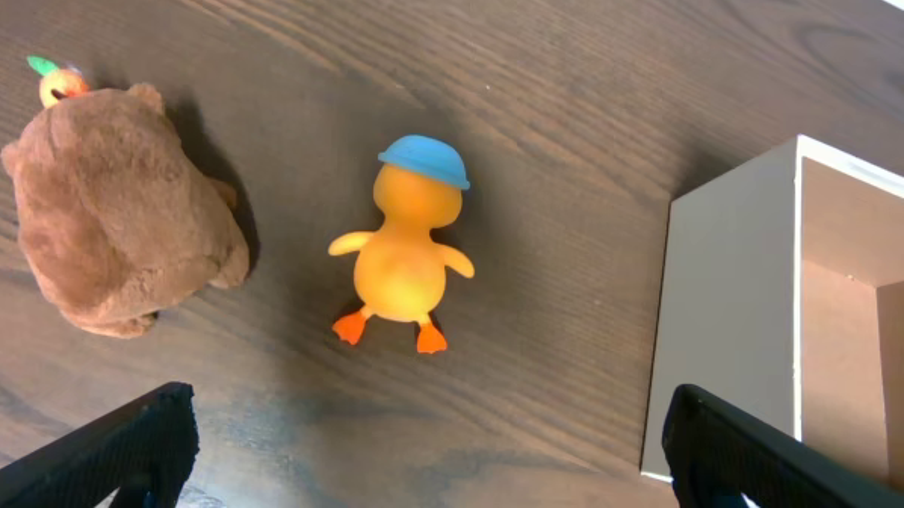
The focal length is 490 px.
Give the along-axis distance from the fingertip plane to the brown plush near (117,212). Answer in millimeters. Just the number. 106
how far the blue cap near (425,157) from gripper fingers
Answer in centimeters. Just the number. 18.5
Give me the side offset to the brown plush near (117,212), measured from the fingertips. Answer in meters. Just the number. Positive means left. 0.120
